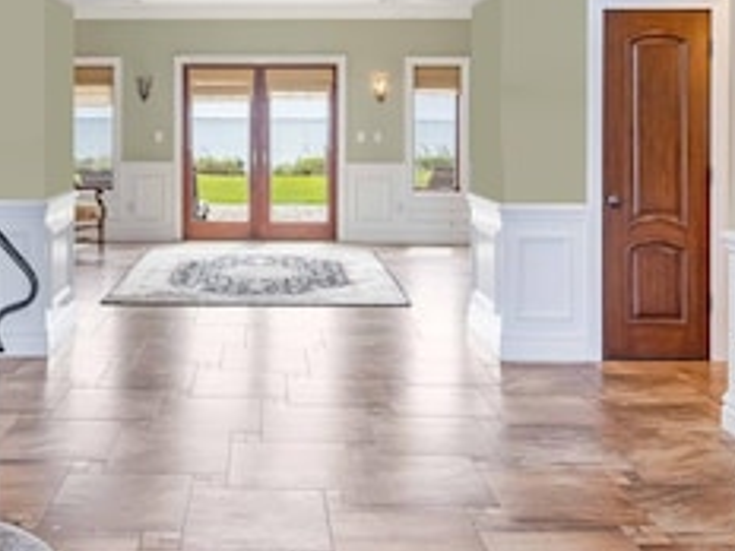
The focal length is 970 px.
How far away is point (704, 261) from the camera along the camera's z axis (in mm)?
6555

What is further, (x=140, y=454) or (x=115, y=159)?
(x=115, y=159)

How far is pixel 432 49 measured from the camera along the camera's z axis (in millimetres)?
12625

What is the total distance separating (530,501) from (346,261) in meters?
6.91

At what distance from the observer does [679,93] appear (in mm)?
6358

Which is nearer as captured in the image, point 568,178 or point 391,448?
point 391,448

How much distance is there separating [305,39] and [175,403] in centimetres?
824

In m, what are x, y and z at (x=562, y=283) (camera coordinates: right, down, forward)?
(1.20, 0.02, 6.41)

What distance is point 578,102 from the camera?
247 inches

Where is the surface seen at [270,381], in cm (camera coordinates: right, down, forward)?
(-57, 58, 564)

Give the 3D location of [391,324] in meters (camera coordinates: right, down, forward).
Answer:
(0.15, 0.33, 7.43)

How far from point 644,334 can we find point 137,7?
7.88 metres

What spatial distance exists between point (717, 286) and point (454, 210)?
6340 mm

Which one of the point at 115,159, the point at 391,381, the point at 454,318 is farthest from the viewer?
the point at 115,159

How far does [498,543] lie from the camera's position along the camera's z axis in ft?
11.9

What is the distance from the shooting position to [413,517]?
3.80 metres

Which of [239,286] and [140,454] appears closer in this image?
[140,454]

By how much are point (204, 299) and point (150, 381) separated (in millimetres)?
2601

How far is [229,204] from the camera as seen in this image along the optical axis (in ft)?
42.1

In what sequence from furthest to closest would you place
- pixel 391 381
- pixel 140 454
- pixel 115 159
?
1. pixel 115 159
2. pixel 391 381
3. pixel 140 454

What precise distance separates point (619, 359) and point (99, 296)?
430cm

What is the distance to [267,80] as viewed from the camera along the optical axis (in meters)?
12.7

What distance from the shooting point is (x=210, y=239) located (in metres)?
12.7
